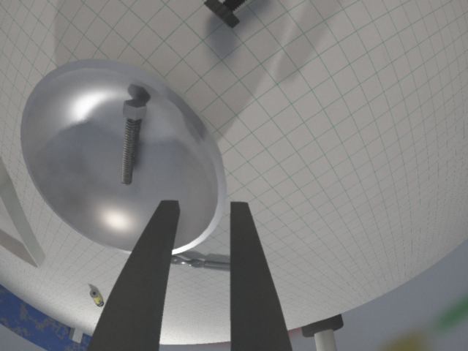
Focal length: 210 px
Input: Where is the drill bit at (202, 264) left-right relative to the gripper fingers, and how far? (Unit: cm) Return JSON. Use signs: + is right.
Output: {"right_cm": -1.2}
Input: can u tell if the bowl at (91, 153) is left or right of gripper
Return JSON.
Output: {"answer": "left"}
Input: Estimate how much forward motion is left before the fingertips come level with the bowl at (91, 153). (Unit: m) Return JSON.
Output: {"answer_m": 0.022}
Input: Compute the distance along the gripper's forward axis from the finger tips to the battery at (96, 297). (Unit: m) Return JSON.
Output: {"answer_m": 0.011}
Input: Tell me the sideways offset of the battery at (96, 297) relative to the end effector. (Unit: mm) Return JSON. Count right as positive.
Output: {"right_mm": -181}
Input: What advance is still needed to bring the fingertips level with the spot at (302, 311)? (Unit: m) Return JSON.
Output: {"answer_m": 0.023}
